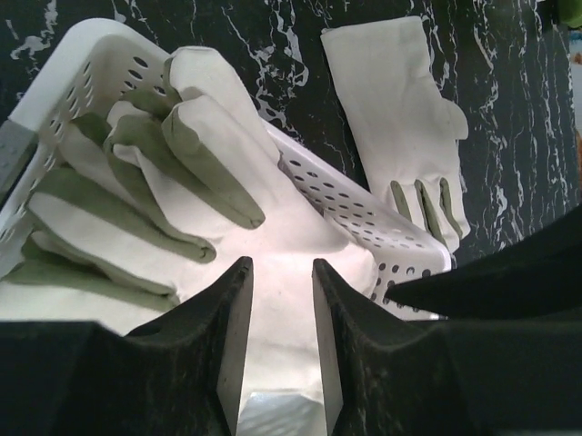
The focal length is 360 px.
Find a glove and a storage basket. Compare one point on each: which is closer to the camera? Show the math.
Glove: at (405, 127), depth ≈ 37.4 cm
Storage basket: at (102, 59), depth ≈ 17.9 cm
Comparison: 17.9 < 37.4
Closer: storage basket
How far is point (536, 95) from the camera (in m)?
0.541
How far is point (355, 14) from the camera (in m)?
0.352
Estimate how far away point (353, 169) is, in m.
0.349
